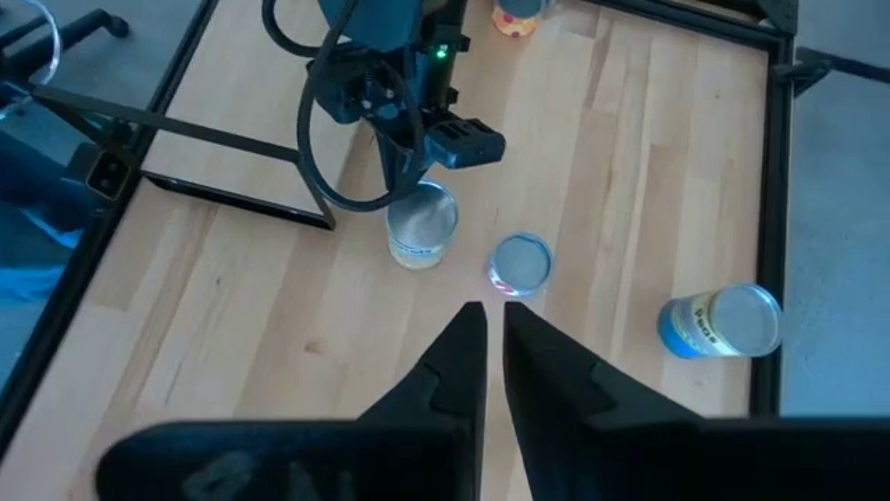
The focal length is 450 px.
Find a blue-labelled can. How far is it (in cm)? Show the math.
Position in the image: (718, 322)
Opposite edges: (718, 291), (720, 355)
Size in pixels = √((720 − 718)² + (355 − 291)²) = 64 px
Physical size ≈ 6.1 cm
Distance = focal length × physical size / size in pixels = 450 × 6.1 / 64 = 42.9 cm
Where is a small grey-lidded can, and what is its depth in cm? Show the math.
Position in the image: (422, 215)
Opposite edges: (387, 224), (456, 224)
Size in pixels = 456 − 387 = 69 px
Physical size ≈ 6.5 cm
Distance = focal length × physical size / size in pixels = 450 × 6.5 / 69 = 42.4 cm
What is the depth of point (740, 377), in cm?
49.7
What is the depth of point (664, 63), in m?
0.603
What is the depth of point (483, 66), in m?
0.579
